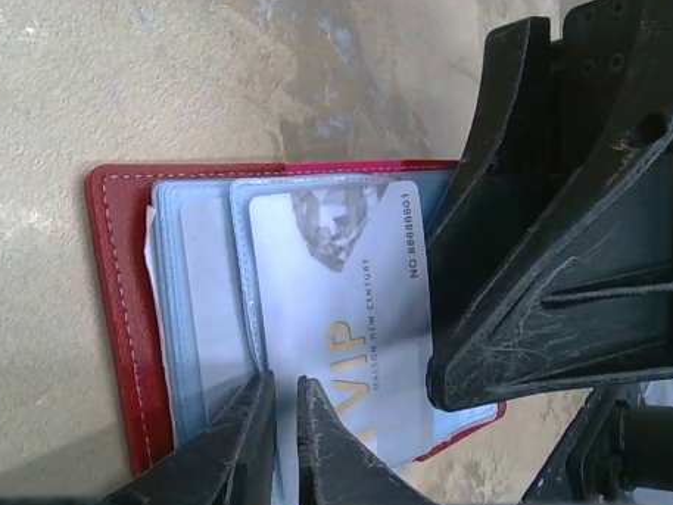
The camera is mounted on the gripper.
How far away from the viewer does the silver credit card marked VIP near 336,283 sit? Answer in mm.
155 millimeters.

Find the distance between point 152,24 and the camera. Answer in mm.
149 millimeters.

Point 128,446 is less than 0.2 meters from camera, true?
Yes.

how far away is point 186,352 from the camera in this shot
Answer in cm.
13.3 centimeters.

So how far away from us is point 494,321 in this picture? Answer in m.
0.136 meters.

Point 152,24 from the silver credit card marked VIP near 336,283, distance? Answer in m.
0.082 meters.

